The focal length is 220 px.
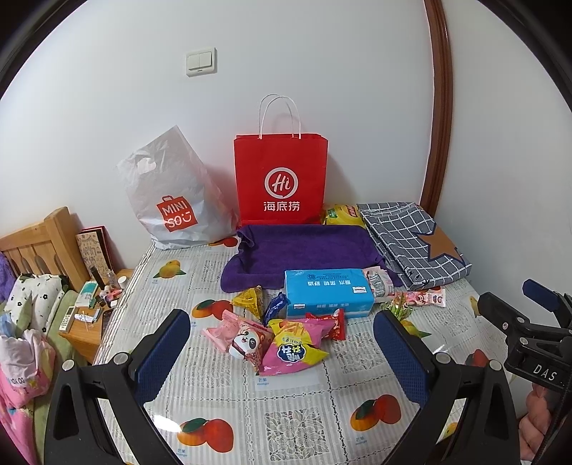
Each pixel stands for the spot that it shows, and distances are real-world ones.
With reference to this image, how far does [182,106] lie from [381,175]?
672 millimetres

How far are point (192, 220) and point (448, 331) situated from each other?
2.095ft

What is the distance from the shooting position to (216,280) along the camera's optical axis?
18.30 inches

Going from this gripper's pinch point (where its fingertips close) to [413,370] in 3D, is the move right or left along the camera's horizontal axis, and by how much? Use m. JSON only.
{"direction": "right", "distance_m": 0.051}

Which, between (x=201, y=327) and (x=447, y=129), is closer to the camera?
(x=201, y=327)

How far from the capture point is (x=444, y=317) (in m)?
0.363

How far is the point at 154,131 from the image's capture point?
20.08 inches

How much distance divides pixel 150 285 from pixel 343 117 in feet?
2.290

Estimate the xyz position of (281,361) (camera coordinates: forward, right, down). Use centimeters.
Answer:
(28.2, -0.2, 16.0)

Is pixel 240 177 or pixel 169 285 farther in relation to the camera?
pixel 240 177

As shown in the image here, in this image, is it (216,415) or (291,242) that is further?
(291,242)

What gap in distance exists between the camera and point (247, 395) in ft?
0.859

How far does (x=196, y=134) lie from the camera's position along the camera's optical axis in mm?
542

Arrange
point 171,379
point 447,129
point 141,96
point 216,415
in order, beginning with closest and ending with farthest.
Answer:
point 216,415 < point 171,379 < point 141,96 < point 447,129

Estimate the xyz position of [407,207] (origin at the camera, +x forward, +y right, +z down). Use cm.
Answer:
(63.2, 41.1, -13.4)

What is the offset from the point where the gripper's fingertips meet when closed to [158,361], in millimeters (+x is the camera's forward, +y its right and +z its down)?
(-59, -51, 12)

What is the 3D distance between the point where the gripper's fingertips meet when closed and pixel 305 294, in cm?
23.6

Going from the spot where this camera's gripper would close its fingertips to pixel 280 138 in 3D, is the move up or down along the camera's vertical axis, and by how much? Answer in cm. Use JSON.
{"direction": "up", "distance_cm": 29.1}

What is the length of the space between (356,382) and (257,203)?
46.9 cm

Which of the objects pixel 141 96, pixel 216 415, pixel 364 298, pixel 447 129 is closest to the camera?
pixel 216 415

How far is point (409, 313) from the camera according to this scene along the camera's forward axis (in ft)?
1.232

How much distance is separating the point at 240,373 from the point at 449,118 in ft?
3.076

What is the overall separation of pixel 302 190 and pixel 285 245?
0.149 m

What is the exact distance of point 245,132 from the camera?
22.06 inches

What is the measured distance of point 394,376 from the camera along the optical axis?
275 mm

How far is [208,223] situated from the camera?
536 mm

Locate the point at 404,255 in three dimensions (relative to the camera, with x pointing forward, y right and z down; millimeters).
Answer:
(475, 295, 17)
